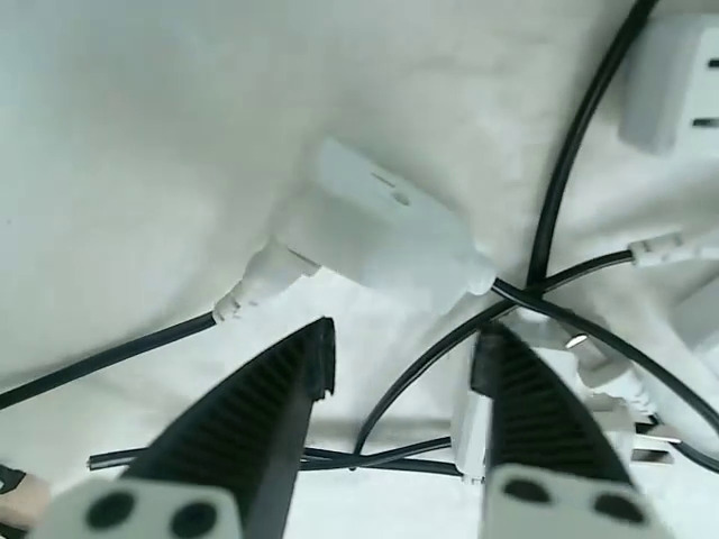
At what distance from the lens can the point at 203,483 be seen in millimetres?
80

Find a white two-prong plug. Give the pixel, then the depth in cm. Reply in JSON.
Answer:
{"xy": [382, 231], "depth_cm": 13.4}

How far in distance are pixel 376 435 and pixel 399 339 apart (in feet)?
0.14

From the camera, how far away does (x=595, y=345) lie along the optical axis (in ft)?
0.52

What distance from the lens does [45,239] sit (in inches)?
5.89

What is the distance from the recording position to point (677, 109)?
109mm

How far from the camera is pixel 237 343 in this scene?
167 mm

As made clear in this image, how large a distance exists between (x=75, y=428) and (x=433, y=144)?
6.45 inches

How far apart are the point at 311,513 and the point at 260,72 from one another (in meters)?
0.17

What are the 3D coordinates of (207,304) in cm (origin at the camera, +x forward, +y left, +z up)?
(16.0, 5.2, -1.1)

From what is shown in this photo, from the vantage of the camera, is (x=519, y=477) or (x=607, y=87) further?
(x=607, y=87)

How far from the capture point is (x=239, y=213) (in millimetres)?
145

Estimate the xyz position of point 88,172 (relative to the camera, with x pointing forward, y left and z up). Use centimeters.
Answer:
(14.0, 7.8, 2.7)

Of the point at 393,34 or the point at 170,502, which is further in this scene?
the point at 393,34

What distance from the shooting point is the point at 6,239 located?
15.0cm

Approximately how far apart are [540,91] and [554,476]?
0.09 metres

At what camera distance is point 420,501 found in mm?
203
